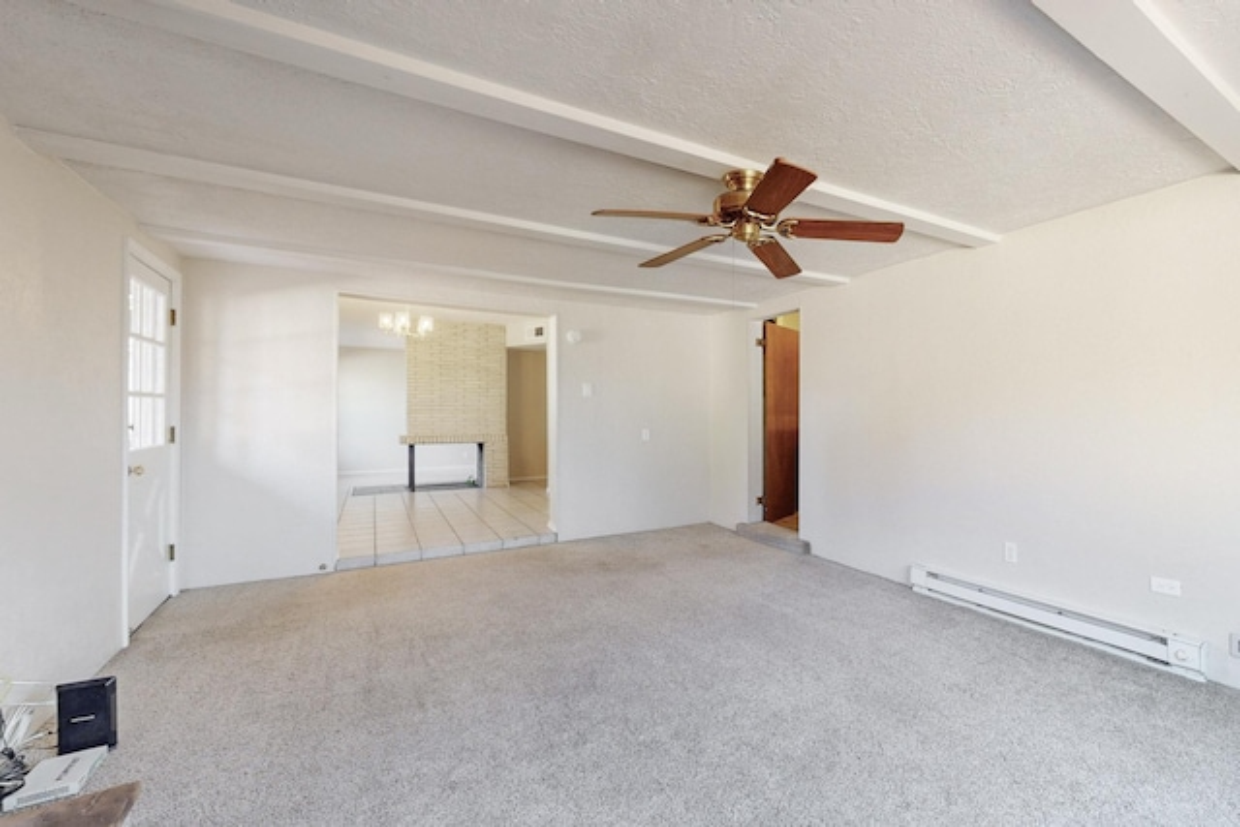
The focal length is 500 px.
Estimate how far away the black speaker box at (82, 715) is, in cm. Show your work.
Edge pixels: (86, 679), (86, 749)
Actual span ≈ 26.0 cm
Span in pixels = 749 - 679 = 70 px
Distance = focal length · actual span / span in pixels = 500 · 26.0 / 70 = 185.7 cm
